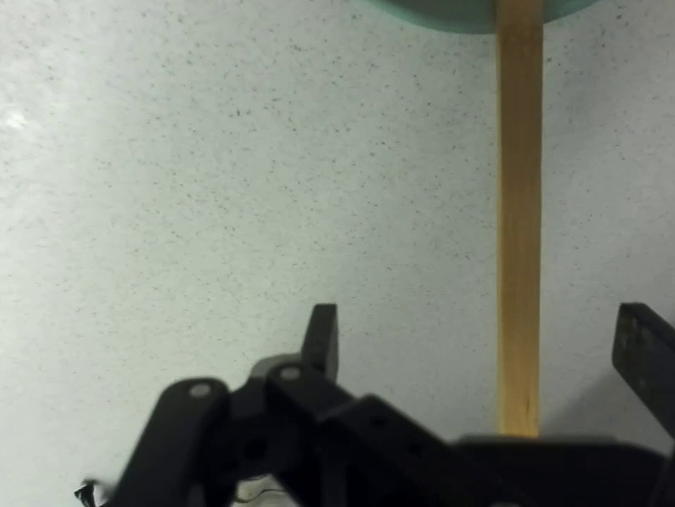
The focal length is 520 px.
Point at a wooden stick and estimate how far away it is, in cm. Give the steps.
Pixel: (524, 182)
Opposite edges: (498, 217), (540, 217)
Size in pixels = 540 - 498 = 42 px
Actual size ≈ 1.5 cm
Depth = focal length · actual size / size in pixels = 520 · 1.5 / 42 = 18.6 cm
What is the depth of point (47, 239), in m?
0.333
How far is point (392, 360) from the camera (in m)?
0.466
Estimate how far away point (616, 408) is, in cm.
56.2
